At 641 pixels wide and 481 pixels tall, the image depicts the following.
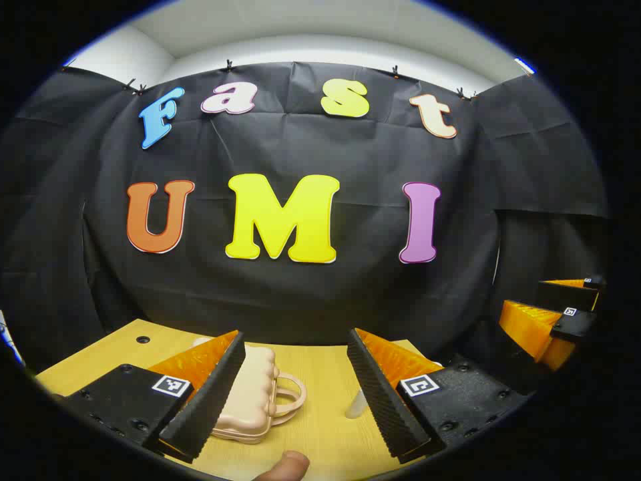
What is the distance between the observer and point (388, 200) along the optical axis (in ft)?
1.984

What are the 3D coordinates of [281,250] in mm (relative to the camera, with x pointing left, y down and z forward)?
(107, 32, 574)

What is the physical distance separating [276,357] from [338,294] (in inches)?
11.52

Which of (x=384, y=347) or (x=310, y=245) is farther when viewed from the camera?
(x=310, y=245)

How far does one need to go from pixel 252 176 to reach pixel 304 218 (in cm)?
20.6

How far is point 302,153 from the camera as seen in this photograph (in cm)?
58.4

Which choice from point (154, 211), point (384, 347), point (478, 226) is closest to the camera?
point (384, 347)

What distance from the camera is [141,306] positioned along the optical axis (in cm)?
53.1

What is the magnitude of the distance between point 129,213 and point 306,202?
25.09 inches

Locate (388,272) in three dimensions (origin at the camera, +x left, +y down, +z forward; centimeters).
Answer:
(-20.8, 11.0, 61.0)

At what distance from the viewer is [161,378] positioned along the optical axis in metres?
0.050

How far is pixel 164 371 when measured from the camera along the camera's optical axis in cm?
6.0

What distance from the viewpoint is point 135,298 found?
0.524 metres

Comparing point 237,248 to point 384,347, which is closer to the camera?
point 384,347

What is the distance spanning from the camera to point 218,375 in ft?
0.238

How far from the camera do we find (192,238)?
1.803 feet

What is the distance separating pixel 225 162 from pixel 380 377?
2.213ft
